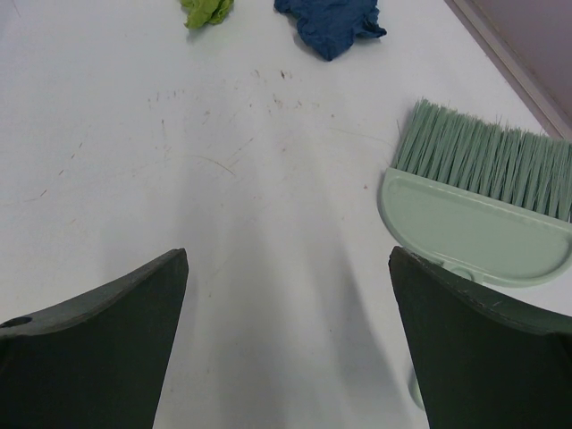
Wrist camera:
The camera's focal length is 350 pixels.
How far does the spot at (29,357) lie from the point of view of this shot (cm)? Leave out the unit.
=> 6.1
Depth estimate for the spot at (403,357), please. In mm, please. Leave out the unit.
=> 185
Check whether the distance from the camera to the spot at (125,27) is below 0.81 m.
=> yes
